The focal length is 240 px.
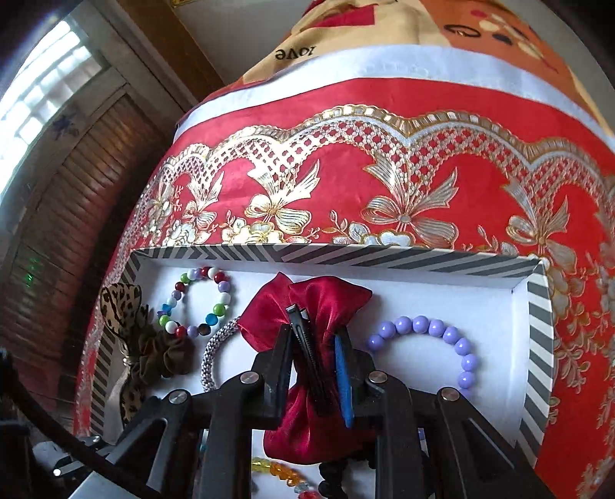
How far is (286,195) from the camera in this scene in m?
0.191

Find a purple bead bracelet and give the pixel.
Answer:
(434, 330)

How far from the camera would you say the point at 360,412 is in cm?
6.1

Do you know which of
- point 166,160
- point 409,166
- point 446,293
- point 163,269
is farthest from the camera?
point 166,160

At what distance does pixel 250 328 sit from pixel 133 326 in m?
0.133

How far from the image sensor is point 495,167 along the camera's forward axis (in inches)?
4.82

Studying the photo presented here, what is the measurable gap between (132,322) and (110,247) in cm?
37.2

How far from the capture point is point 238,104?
0.232 metres

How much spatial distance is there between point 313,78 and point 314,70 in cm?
1.5

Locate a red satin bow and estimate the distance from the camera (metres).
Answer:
(327, 303), 0.114 metres

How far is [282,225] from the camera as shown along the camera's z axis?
0.186 meters

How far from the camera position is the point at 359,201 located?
16.5 centimetres

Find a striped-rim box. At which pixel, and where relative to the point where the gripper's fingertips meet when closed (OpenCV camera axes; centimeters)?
[346,257], offset (1.8, -4.4, -0.7)

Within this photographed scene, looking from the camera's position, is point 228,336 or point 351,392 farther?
point 228,336

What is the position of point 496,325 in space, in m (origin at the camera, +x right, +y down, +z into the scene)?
(0.103, 0.029, 0.099)

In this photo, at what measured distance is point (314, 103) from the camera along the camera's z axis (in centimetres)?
18.2

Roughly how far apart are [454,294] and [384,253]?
0.166ft

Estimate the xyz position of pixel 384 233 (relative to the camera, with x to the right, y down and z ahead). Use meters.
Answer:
(0.050, -0.026, 0.152)

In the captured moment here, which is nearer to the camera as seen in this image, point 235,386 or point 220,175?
point 235,386

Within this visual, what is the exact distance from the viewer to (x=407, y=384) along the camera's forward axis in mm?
106
